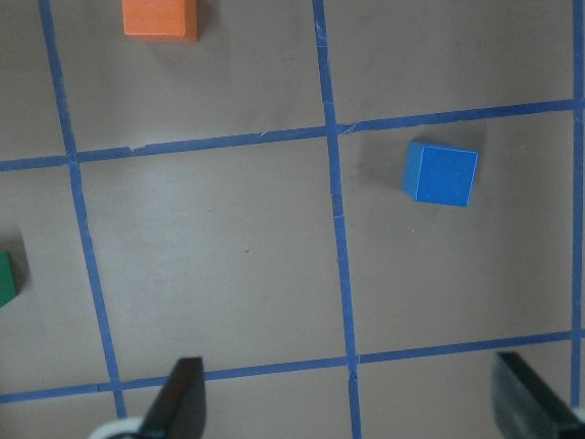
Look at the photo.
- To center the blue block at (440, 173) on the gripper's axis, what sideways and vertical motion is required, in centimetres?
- 10.0 cm right, 4.8 cm up
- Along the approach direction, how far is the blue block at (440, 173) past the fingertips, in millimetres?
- 257 mm
